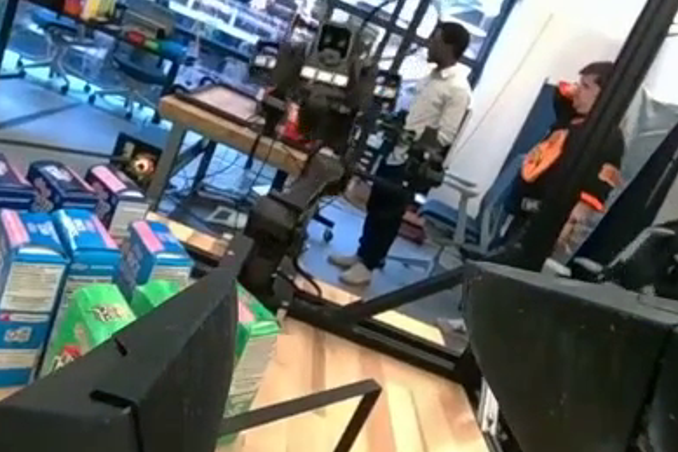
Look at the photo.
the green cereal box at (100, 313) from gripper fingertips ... 311 mm
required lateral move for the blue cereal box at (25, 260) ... left
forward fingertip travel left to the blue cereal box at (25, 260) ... 280 mm
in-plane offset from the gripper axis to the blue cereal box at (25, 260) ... 214 mm left and 135 mm down
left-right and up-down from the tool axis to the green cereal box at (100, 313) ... 143 mm left and 150 mm down
